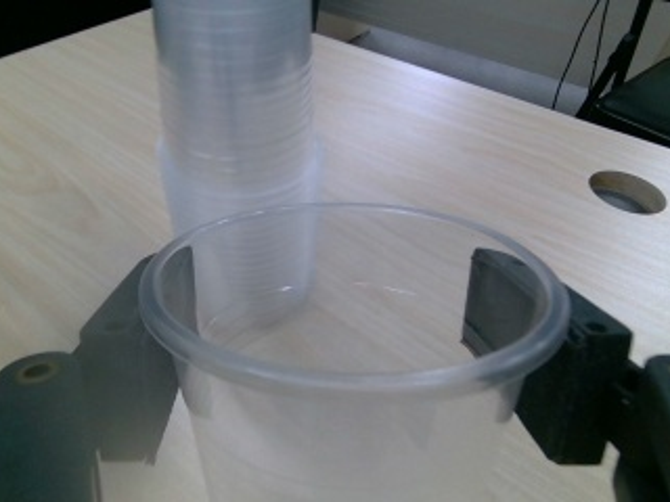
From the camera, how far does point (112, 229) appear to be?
278mm

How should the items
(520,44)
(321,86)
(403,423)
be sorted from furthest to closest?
1. (520,44)
2. (321,86)
3. (403,423)

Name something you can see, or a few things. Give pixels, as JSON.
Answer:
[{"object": "single clear cup", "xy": [350, 381]}]

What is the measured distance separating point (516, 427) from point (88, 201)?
28.5cm

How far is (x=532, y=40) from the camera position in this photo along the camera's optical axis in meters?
1.463

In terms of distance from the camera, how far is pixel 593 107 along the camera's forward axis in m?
0.987

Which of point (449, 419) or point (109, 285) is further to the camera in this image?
point (109, 285)

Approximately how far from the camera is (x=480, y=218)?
12.38 inches

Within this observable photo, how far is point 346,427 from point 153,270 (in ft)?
0.154

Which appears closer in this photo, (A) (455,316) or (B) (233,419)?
(B) (233,419)

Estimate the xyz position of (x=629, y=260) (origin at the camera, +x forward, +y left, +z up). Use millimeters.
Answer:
(298, -180, -6)

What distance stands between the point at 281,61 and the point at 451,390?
0.126 metres

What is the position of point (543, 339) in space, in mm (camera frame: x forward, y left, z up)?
(72, -31, -13)

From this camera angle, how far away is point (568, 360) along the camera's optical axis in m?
0.078

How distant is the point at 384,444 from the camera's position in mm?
66

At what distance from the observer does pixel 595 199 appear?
340mm

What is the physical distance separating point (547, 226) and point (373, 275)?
21.6 centimetres

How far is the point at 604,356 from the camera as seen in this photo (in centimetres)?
7.7
